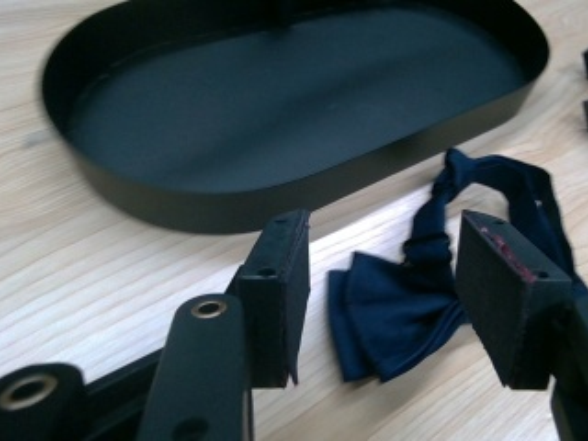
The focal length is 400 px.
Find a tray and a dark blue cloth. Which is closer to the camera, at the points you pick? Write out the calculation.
Tray: pixel (236, 109), depth ~ 21.9 cm
Dark blue cloth: pixel (395, 307), depth ~ 15.6 cm
Compare the depths: 15.6 < 21.9
Answer: dark blue cloth
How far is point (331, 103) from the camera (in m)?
0.23
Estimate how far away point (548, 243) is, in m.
0.18
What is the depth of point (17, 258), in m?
0.16
